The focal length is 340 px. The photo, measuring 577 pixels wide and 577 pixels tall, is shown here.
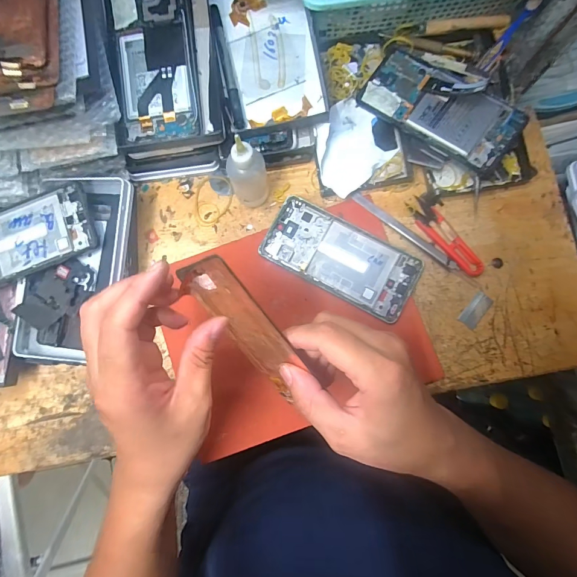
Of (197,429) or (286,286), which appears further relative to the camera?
(286,286)

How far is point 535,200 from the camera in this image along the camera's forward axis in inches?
13.99

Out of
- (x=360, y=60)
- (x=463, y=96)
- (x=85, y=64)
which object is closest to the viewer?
(x=85, y=64)

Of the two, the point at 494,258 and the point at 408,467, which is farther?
the point at 494,258

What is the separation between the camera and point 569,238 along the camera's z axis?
34.8 centimetres

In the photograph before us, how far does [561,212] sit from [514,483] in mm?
272

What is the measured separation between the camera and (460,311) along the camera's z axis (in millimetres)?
344

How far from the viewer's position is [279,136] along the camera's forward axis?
0.34 m

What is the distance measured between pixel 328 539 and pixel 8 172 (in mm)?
415

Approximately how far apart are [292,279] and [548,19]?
32.2 cm

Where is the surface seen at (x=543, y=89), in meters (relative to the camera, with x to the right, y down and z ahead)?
(0.352, -0.275, 0.466)

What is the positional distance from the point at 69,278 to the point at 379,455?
0.32 meters

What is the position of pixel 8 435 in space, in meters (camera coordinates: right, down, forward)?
(-0.287, 0.151, 0.347)

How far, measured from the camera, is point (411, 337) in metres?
0.34

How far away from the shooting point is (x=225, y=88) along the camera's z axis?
0.34m

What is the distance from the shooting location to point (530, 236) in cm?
35.1

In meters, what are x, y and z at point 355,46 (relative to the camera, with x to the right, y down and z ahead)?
(0.075, -0.272, 0.379)

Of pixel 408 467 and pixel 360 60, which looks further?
pixel 360 60

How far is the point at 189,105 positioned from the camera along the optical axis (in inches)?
12.34

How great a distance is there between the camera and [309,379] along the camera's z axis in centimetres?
23.5

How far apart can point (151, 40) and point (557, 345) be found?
1.606 feet

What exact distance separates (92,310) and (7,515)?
685 millimetres

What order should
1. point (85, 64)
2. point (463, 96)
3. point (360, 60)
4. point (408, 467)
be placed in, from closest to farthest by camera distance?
point (408, 467)
point (85, 64)
point (463, 96)
point (360, 60)
